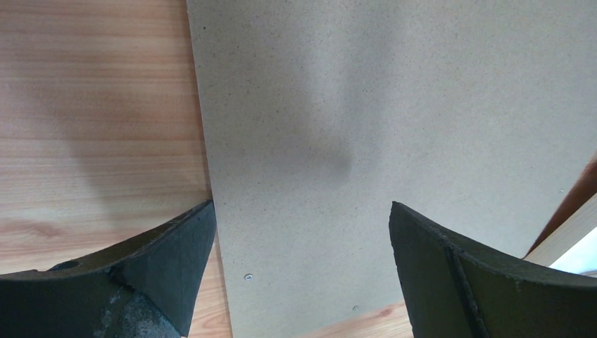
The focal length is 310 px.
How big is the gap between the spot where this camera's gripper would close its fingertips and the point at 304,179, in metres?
0.018

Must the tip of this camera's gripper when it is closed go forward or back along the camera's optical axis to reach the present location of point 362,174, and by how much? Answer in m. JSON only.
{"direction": "forward", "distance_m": 0.025}

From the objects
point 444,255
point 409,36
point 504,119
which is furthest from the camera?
point 504,119

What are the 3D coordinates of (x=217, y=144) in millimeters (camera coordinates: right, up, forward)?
(-38, 12, 135)

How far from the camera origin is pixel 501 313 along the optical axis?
0.214ft

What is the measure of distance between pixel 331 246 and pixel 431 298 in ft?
0.339

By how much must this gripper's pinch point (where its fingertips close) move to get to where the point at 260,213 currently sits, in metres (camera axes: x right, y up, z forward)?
(-0.022, -0.005, 0.014)

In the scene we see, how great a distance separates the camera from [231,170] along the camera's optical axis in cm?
14.4

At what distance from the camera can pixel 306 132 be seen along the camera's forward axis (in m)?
0.147

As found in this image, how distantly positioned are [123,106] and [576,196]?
1.202ft

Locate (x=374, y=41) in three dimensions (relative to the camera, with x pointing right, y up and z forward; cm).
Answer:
(3.1, 5.8, 13.4)

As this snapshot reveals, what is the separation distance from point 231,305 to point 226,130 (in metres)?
0.123

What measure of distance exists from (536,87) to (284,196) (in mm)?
169

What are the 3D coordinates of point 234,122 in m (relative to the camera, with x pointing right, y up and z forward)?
(-0.030, 0.021, 0.132)

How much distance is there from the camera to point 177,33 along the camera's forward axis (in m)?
0.108

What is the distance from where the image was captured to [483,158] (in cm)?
20.4

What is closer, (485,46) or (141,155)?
(141,155)

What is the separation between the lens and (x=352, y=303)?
0.252m

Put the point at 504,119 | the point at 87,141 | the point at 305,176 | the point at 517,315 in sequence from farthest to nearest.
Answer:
the point at 504,119 → the point at 305,176 → the point at 87,141 → the point at 517,315

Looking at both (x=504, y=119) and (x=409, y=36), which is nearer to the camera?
(x=409, y=36)

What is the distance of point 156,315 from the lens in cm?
8.9

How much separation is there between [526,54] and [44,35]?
0.222 meters

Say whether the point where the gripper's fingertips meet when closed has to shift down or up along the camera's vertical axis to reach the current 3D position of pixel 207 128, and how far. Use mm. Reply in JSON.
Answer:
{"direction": "up", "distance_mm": 36}

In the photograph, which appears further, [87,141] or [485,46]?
[485,46]

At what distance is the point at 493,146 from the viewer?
0.661 ft

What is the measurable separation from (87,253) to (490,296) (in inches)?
6.29

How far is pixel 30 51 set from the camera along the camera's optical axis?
0.096 meters
